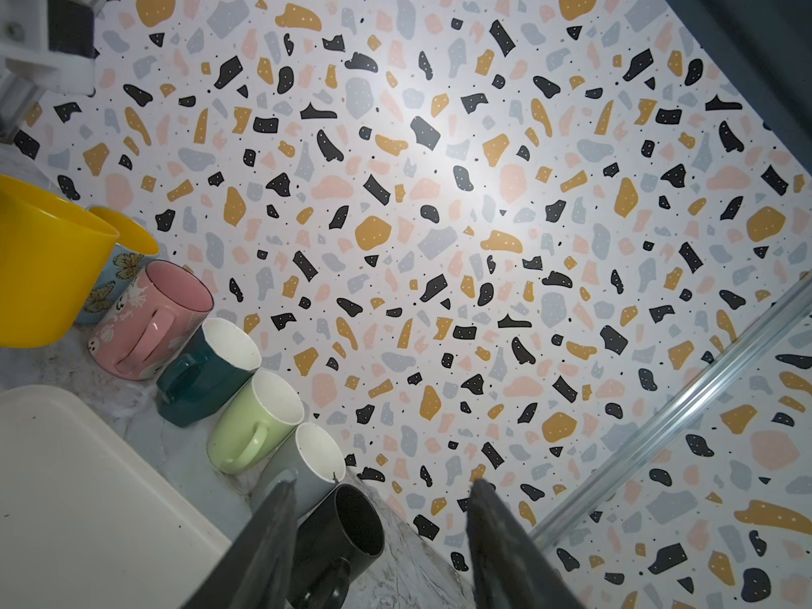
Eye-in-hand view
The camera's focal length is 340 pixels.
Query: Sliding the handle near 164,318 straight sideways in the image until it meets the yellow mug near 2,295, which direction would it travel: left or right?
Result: left
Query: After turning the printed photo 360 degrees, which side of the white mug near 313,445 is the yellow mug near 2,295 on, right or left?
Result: left
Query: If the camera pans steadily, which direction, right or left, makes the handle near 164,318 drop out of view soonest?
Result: right
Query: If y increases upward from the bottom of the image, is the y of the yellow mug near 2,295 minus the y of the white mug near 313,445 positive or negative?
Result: positive
